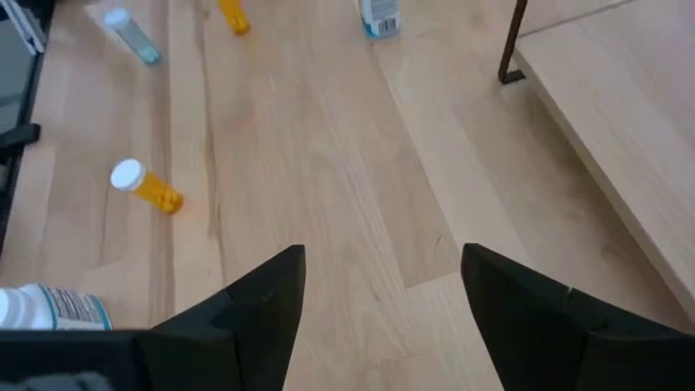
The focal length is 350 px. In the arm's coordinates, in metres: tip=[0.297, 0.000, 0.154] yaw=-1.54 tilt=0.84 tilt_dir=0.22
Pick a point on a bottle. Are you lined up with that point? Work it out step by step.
Bottle: pixel (39, 307)
Spot straight below the gripper: (410, 324)
Offset right in the image ≈ -0.251 m
Offset up in the image ≈ 0.008 m
Image right, in the arm's axes = (cos(yaw), sin(yaw)) = (cos(-1.54), sin(-1.54)) = (0.031, -1.000)
Image up, in the arm's axes = (-sin(yaw), cos(yaw)) = (1.000, 0.031)
Move = offset right × image right + offset up × image up = -0.251 × (0.031, -1.000) + 0.008 × (1.000, 0.031) = (0.000, 0.251) m
Goal = tip + move = (0.297, 0.000) + (0.000, 0.251) = (0.297, 0.251) m
Distance to move = √(0.000² + 0.251²) = 0.251 m
Lined up (within 0.02 m)? 0.251 ≥ 0.02, so no
